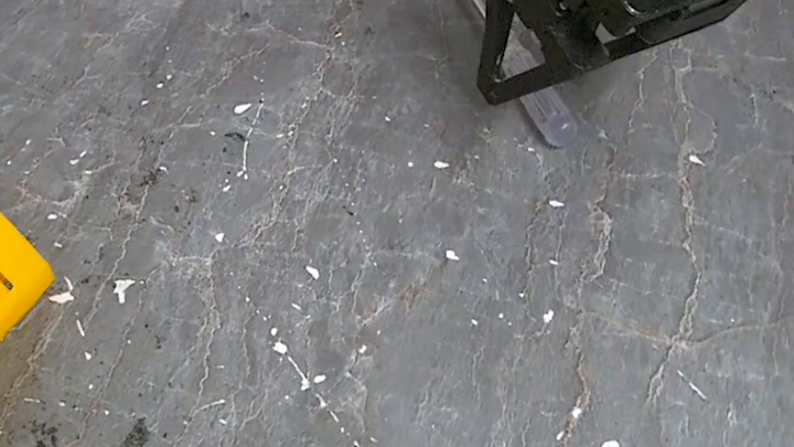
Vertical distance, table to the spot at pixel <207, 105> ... 0.0 centimeters
